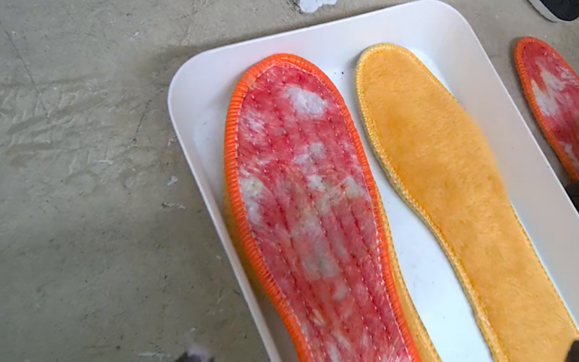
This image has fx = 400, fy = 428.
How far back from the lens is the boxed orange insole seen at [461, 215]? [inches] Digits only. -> 9
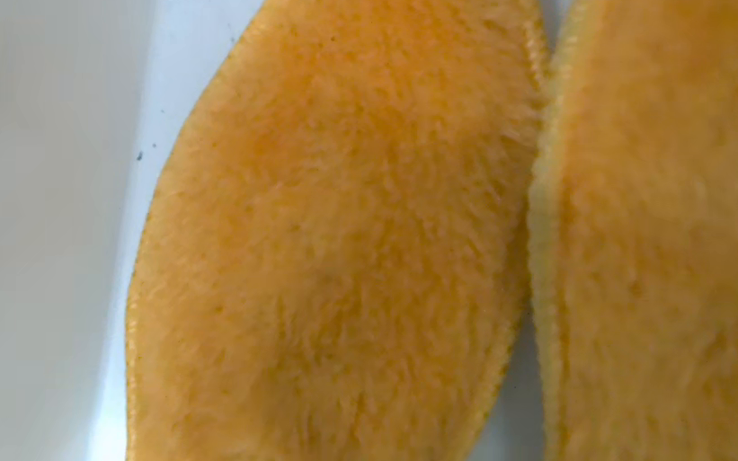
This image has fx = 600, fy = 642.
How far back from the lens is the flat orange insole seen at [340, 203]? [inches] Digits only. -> 5
